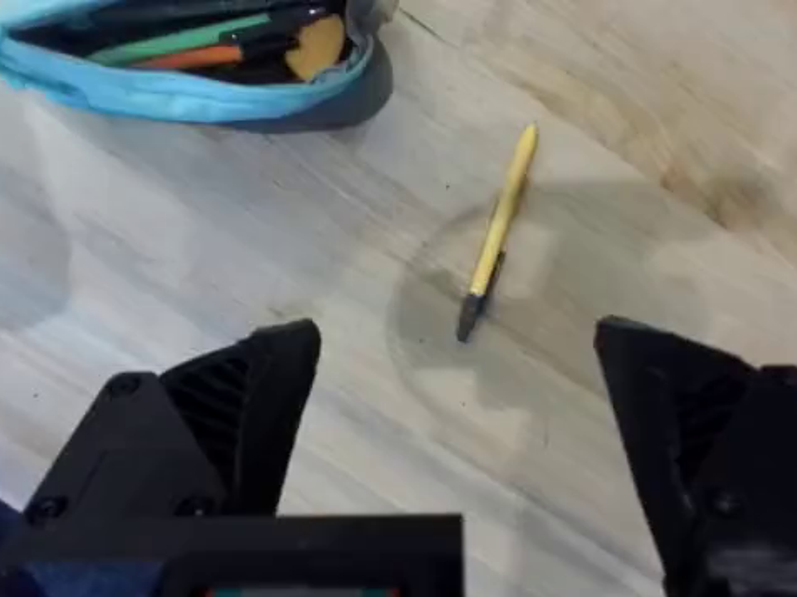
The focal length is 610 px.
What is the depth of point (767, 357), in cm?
40.1
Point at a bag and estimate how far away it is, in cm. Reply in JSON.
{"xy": [192, 82], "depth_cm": 31.5}
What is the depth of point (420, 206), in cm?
40.2
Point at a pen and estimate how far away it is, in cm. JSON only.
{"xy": [495, 234], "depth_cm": 39.3}
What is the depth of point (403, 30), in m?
0.39
